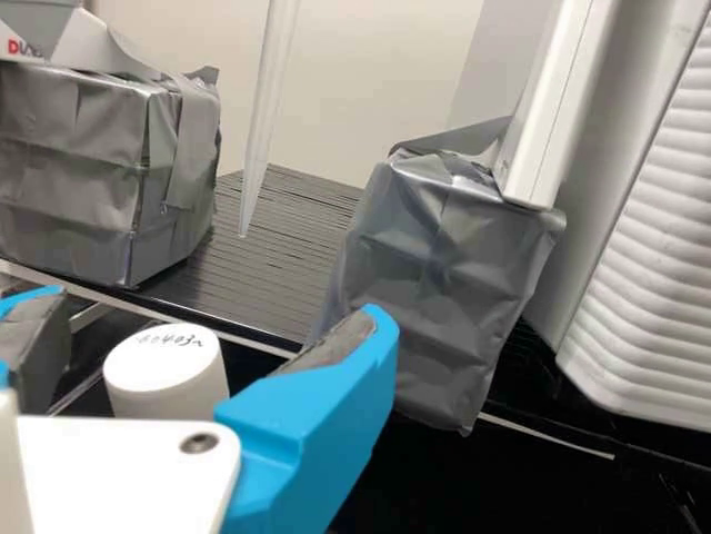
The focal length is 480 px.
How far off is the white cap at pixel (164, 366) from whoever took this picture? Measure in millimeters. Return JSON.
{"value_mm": 162}
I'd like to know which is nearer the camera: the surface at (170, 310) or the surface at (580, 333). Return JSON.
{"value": "surface at (580, 333)"}
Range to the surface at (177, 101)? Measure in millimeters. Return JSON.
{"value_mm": 276}
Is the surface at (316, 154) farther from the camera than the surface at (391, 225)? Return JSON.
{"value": true}
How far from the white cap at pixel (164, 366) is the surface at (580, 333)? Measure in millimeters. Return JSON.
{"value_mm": 174}
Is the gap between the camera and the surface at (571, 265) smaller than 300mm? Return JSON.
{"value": true}
